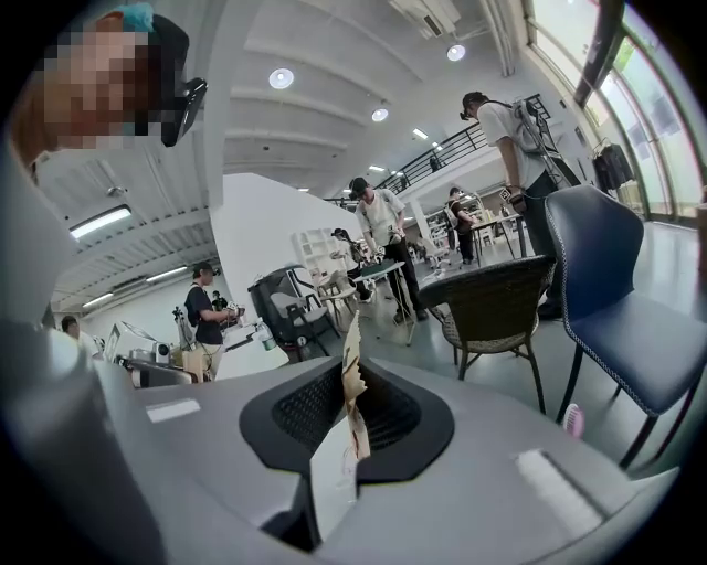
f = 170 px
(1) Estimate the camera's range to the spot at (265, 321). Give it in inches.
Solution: 88.5 in.
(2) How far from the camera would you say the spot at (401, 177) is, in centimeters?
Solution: 538.9 cm.
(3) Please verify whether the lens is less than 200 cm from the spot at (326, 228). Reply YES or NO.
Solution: NO.
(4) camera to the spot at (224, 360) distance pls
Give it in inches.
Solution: 36.6 in.
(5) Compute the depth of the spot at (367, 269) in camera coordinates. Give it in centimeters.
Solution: 141.8 cm.
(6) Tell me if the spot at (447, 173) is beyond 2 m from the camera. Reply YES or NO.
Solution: YES.
